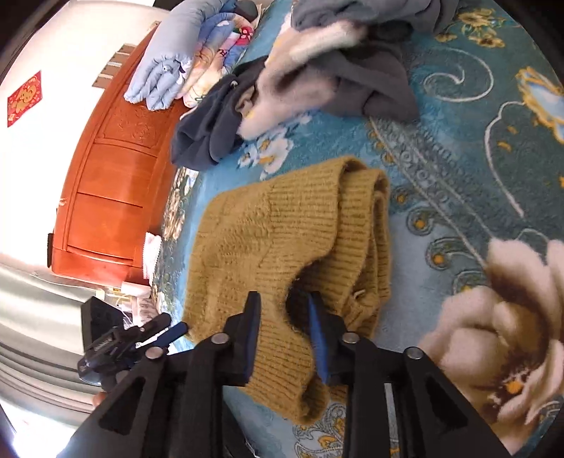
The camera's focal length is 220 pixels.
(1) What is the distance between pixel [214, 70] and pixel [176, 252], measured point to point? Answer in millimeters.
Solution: 748 millimeters
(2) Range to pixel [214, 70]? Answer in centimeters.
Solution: 65.5 centimeters
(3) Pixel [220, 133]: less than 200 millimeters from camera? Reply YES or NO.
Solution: NO
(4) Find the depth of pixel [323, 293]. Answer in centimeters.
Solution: 12.0 centimeters
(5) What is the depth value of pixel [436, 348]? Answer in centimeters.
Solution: 9.4 centimeters
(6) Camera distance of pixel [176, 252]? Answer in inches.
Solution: 24.0 inches
